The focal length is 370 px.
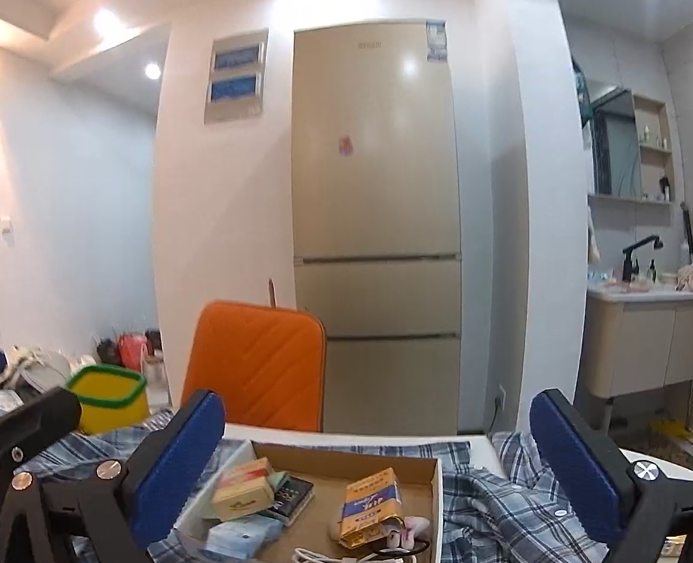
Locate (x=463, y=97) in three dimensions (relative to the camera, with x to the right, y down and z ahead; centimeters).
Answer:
(52.2, -85.3, 148.2)

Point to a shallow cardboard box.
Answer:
(433, 515)

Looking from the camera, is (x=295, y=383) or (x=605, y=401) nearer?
(x=295, y=383)

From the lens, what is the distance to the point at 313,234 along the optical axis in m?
1.11

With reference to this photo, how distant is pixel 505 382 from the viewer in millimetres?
1336

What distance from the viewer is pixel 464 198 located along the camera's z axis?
1.53 m

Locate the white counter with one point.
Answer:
(379, 437)

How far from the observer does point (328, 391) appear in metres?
1.17

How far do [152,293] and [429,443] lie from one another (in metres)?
3.41

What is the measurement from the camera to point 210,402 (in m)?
0.10

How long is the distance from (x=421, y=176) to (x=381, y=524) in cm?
97.9

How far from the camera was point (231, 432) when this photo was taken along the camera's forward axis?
52.7cm

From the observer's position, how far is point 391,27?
1006 millimetres

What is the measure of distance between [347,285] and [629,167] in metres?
1.53

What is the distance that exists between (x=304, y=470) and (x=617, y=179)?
6.027 feet

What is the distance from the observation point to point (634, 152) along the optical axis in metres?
1.34

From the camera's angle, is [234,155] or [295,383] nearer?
[295,383]

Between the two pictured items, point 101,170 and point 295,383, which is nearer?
point 295,383

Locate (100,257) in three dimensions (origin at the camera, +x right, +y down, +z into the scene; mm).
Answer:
(-2112, -203, 2629)
